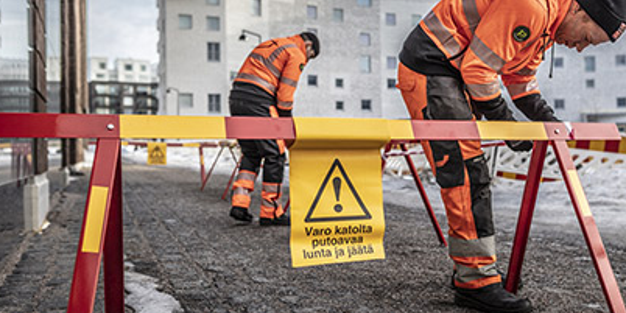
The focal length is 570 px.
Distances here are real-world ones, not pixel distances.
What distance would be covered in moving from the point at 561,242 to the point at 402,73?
2.38m

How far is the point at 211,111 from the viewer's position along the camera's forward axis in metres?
45.4

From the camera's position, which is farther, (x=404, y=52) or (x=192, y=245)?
(x=192, y=245)

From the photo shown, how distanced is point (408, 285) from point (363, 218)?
37.7 inches

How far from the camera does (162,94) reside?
4721 cm

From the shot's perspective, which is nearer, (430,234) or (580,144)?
(430,234)

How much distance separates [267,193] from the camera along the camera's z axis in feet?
18.8

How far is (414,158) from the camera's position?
1456cm

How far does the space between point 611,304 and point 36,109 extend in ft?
17.4

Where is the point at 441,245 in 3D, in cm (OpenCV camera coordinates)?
(103, 71, 447)

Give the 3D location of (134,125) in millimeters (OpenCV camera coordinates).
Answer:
(-610, -110, 2030)

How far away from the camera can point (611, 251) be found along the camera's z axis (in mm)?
4058

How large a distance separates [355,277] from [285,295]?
505mm

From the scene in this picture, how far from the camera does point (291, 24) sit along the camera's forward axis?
49477 millimetres

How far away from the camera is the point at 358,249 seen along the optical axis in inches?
96.6

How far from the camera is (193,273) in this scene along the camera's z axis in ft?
12.1

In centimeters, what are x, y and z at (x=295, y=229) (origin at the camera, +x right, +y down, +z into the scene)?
(-7, 30, 233)

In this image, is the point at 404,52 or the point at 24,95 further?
the point at 24,95

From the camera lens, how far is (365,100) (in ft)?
171

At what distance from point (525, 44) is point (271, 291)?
1.87 metres

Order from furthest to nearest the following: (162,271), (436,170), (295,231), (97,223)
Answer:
(162,271)
(436,170)
(295,231)
(97,223)

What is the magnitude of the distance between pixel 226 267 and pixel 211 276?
263 millimetres

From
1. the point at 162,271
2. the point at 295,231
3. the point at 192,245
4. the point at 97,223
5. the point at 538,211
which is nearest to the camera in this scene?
the point at 97,223
